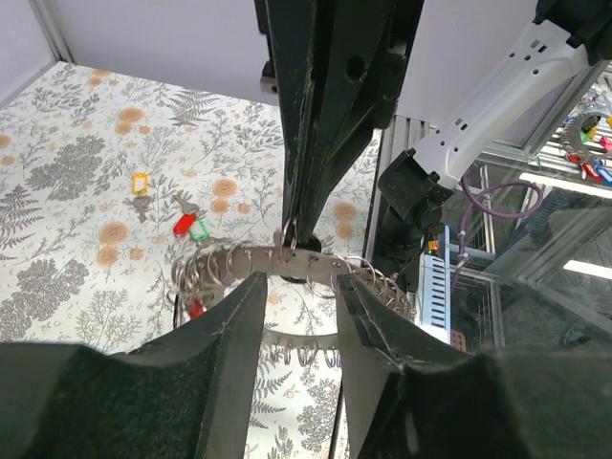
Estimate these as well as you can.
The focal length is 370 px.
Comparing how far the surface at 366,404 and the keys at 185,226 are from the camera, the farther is the keys at 185,226.
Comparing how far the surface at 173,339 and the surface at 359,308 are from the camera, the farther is the surface at 359,308.
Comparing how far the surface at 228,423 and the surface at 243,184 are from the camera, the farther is the surface at 243,184.
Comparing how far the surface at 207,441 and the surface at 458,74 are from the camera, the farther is the surface at 458,74.
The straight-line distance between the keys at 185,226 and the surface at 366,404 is 51.7 cm.
